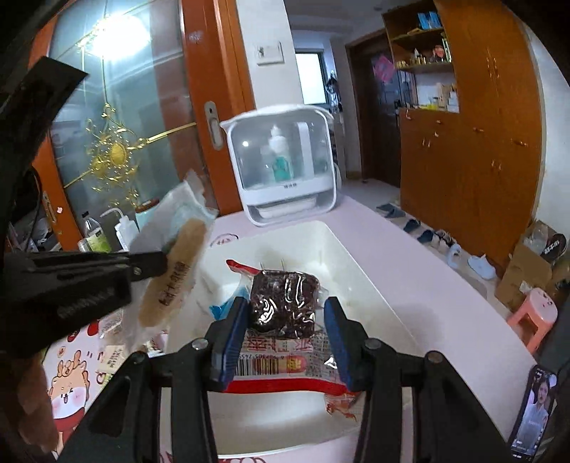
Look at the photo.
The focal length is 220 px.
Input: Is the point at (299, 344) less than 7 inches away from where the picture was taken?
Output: Yes.
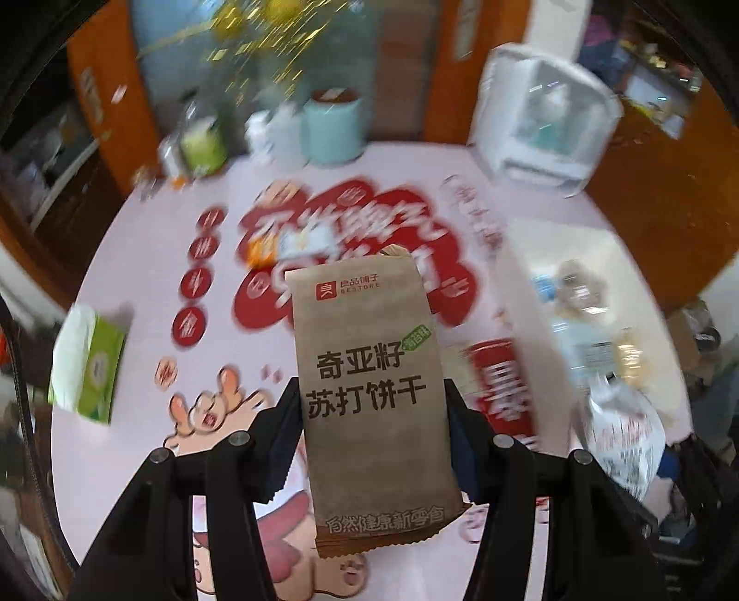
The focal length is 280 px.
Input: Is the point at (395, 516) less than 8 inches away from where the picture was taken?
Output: Yes.
